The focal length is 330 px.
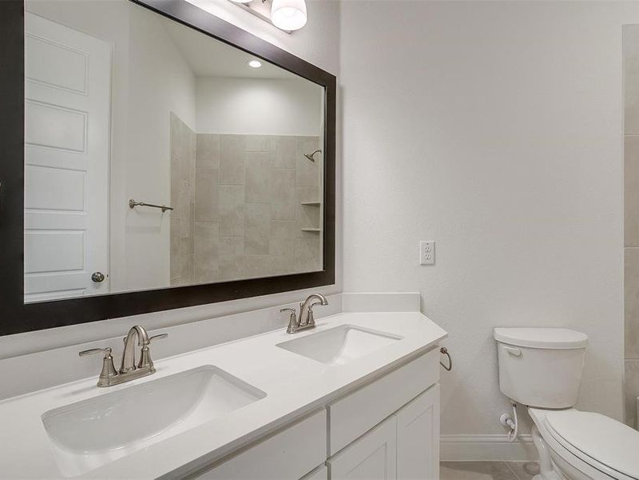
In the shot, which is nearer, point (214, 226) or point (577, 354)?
point (214, 226)

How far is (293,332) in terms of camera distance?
1324 millimetres

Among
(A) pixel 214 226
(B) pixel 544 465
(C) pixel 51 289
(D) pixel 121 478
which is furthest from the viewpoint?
(B) pixel 544 465

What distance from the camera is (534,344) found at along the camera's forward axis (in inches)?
60.2

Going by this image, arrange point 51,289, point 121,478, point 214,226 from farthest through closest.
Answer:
point 214,226 → point 51,289 → point 121,478

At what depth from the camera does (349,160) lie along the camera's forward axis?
1.74m

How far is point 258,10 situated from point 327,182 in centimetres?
76

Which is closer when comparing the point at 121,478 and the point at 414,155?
the point at 121,478

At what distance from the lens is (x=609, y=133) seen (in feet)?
5.63

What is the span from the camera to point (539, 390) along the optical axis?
153 cm

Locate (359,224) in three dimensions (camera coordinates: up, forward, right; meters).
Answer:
(0.08, 1.74, 0.20)

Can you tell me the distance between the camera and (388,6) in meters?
1.72

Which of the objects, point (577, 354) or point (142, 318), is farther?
point (577, 354)

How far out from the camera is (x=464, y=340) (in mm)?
1757

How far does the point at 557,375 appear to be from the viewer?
152 centimetres

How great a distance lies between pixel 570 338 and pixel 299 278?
1.28 meters

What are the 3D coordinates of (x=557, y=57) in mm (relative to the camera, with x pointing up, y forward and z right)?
(934, 1729, 1215)

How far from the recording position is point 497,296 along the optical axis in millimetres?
1746

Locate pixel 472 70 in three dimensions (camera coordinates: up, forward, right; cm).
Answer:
(88, 174, 79)

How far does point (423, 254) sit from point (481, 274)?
0.32m

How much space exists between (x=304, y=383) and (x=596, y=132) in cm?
191

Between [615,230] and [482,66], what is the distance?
1074 millimetres

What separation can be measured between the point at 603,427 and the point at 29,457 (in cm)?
178
